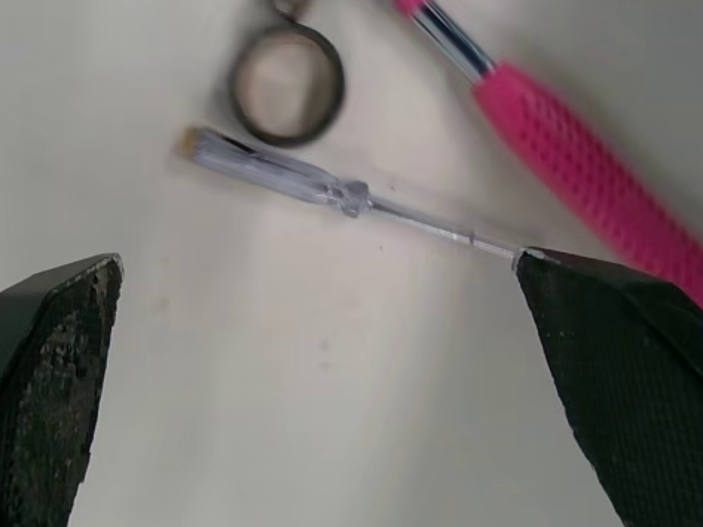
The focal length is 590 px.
The black tape roll is approximately 4 centimetres in width.
A string stretched from the hammer at column 537, row 125 to the black tape roll at column 318, row 106 would measure 7 centimetres.
